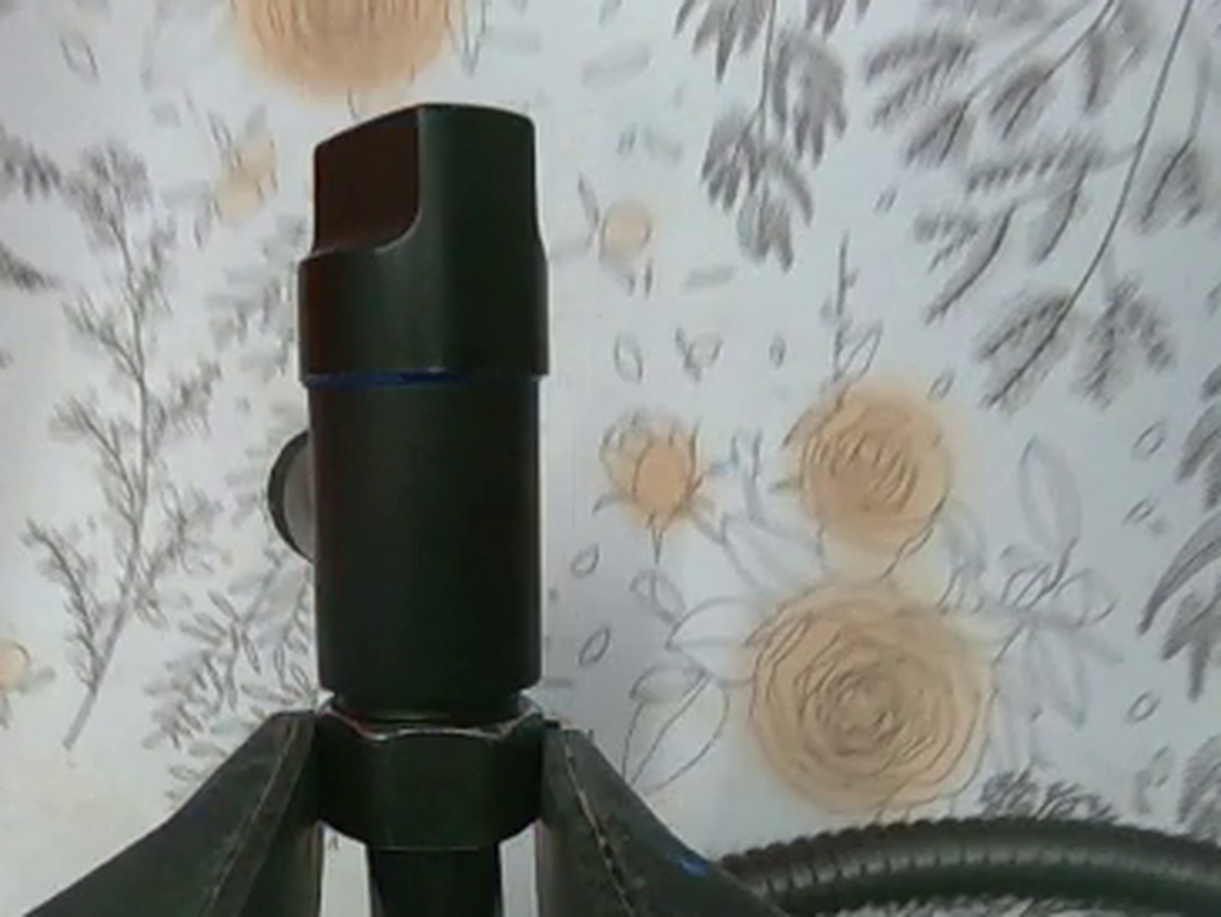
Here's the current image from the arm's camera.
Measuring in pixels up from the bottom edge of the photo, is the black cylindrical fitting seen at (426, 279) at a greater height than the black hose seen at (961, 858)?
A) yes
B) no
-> A
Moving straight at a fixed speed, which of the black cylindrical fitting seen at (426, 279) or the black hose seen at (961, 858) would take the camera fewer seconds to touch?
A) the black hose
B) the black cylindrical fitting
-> B
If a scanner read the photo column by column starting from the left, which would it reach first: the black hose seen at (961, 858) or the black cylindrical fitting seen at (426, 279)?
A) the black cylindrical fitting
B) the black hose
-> A
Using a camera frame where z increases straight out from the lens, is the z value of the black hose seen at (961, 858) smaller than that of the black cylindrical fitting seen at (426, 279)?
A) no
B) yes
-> A
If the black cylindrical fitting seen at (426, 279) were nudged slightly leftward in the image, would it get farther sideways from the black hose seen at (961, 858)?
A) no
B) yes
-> B
